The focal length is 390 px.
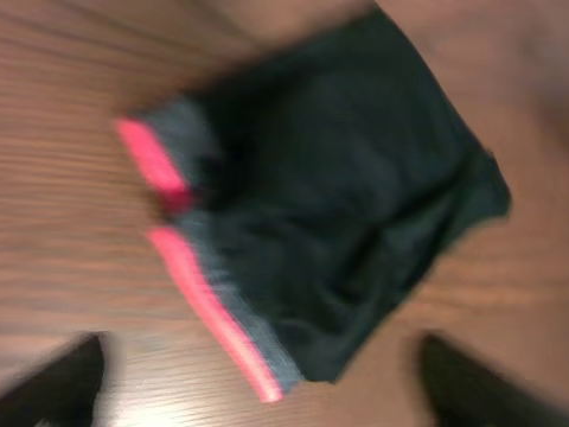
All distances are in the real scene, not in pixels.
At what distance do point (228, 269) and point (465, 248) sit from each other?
0.23m

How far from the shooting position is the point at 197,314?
268mm

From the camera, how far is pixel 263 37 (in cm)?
29.9

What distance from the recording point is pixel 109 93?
253 mm

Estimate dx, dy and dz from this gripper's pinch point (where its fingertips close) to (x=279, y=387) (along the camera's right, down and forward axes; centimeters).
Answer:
(0.2, 8.2, 16.1)

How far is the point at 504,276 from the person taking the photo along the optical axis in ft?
1.25

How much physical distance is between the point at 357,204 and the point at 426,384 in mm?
205

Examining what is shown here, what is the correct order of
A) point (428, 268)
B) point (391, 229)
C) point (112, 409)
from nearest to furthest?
point (112, 409), point (391, 229), point (428, 268)

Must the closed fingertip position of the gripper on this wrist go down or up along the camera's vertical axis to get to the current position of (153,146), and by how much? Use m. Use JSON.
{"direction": "up", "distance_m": 0.077}

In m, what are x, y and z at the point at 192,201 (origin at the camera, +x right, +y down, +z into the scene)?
(-0.061, -0.008, 0.253)

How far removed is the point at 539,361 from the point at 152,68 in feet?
1.45

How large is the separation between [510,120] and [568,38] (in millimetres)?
136

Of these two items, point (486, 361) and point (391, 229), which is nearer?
point (391, 229)

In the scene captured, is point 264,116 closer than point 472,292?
Yes

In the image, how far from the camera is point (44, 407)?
0.224 feet

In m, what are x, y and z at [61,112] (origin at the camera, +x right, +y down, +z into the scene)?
(-0.146, -0.066, 0.241)

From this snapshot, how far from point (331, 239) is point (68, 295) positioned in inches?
7.06

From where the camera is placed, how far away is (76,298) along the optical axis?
0.24 m

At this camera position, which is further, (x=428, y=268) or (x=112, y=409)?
(x=428, y=268)

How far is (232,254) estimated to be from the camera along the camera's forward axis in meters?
0.25

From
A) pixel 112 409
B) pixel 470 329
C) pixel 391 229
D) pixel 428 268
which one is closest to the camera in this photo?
pixel 112 409

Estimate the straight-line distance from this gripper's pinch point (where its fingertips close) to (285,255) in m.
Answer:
0.16

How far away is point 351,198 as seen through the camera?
288 millimetres

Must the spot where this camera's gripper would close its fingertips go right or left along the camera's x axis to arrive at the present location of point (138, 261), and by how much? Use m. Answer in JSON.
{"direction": "left", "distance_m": 0.093}

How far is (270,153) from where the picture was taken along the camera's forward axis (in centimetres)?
27.0

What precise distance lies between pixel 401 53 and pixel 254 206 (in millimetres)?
184

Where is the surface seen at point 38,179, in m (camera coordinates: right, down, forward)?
(-0.156, -0.021, 0.234)
